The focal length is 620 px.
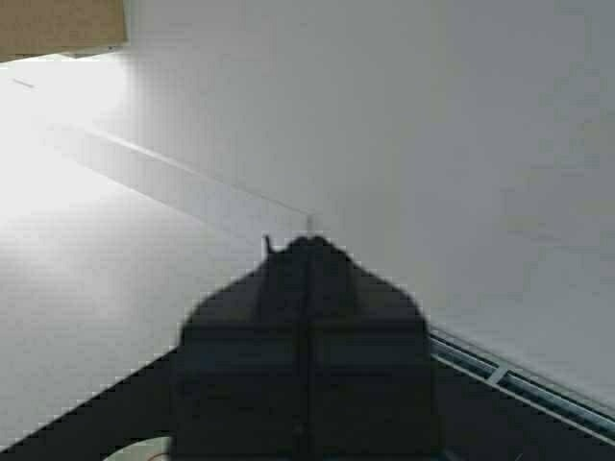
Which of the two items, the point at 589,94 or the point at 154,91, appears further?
the point at 154,91

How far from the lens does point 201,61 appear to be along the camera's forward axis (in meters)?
1.01

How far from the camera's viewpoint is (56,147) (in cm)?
143.8

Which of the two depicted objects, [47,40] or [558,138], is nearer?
[558,138]

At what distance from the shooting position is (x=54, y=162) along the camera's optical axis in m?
1.40

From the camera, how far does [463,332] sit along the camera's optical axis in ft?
2.68

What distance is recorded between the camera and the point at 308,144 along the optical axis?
900 mm

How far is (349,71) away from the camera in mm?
815

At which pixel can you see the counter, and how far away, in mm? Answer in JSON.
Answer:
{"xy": [86, 287], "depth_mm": 936}

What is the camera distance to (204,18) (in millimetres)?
974

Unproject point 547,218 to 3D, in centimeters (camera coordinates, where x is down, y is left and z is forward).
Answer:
(0.3, -23.9, 69.5)

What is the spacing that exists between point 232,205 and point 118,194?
32.1 cm

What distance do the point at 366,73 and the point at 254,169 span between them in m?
0.28

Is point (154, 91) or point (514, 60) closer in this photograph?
point (514, 60)

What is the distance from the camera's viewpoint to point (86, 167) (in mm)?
1367

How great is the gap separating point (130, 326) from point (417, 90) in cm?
49.8

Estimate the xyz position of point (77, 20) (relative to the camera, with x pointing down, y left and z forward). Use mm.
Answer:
(-333, 439, 1050)

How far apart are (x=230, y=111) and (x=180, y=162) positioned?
185mm
